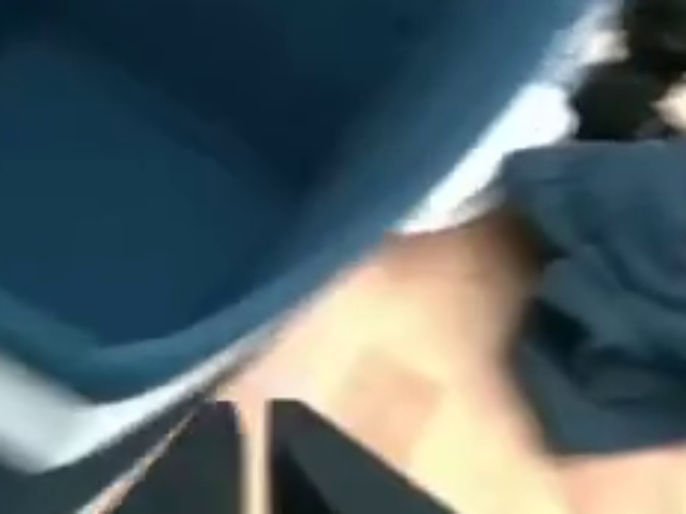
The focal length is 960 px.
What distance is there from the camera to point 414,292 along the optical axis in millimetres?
572

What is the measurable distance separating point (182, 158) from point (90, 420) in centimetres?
43.4

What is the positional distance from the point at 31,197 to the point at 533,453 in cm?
29.8

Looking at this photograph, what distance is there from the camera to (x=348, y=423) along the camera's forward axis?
0.49 m

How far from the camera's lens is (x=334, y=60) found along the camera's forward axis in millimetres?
511

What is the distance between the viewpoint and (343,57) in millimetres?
508

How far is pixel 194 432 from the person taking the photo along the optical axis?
95 millimetres

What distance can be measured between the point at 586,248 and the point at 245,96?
0.700 ft

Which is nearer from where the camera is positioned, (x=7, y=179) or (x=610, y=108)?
(x=7, y=179)

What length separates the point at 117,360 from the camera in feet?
0.46

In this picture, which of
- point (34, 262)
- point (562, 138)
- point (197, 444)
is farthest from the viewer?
point (562, 138)

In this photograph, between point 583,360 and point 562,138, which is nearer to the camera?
point 583,360

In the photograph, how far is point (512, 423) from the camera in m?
0.54

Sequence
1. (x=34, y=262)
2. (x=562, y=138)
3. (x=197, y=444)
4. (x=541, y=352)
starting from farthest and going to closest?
1. (x=562, y=138)
2. (x=541, y=352)
3. (x=34, y=262)
4. (x=197, y=444)

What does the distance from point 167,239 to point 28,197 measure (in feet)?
0.26

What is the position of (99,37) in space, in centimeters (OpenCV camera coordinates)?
(-14.5, -13.1, 55.8)

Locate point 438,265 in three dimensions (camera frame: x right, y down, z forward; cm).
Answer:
(5.3, 0.5, 59.6)

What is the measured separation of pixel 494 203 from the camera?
2.088ft

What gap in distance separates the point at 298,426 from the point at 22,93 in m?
0.50

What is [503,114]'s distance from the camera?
247 mm

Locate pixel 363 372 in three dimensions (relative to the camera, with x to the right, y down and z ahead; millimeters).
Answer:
(8, 61, 518)

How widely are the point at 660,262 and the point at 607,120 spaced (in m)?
0.17

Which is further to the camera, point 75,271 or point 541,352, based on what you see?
point 541,352
